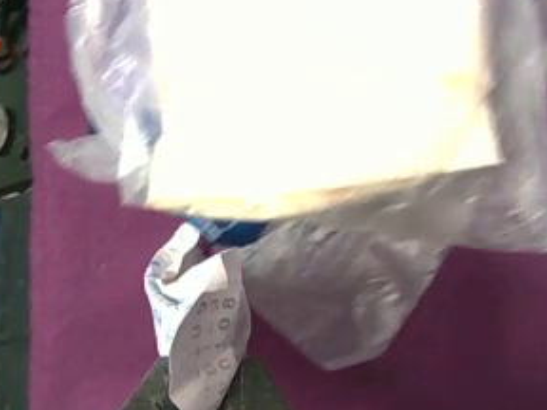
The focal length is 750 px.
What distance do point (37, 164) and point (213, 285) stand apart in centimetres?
16.2

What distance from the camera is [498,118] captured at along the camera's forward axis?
0.140m

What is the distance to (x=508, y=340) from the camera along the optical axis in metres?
0.144

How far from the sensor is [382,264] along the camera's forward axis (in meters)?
0.160

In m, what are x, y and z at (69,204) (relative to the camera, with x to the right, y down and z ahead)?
(-0.070, 0.000, 0.254)

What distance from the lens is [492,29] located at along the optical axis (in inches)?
5.51

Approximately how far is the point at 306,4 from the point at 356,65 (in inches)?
0.63

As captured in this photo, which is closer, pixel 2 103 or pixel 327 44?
pixel 327 44

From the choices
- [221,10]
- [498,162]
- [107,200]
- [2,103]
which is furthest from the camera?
[2,103]

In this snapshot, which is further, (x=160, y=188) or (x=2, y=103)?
(x=2, y=103)

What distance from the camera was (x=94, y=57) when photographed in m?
0.176

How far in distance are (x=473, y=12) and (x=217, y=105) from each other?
5.3cm

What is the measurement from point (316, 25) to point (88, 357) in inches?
5.46

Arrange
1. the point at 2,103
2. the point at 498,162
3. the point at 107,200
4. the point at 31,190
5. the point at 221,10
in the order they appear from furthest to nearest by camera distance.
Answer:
1. the point at 2,103
2. the point at 31,190
3. the point at 107,200
4. the point at 221,10
5. the point at 498,162

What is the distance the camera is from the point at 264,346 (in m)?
0.183

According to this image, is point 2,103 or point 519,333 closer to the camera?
point 519,333

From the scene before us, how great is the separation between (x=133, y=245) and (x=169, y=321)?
0.090 metres

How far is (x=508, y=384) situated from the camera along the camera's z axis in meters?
0.142

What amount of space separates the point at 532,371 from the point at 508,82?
5.4 cm

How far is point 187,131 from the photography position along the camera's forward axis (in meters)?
0.160

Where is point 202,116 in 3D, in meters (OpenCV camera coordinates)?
(-0.015, -0.018, 0.159)

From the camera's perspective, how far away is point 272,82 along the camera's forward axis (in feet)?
0.497

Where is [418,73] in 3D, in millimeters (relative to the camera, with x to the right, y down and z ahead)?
(26, -24, 140)
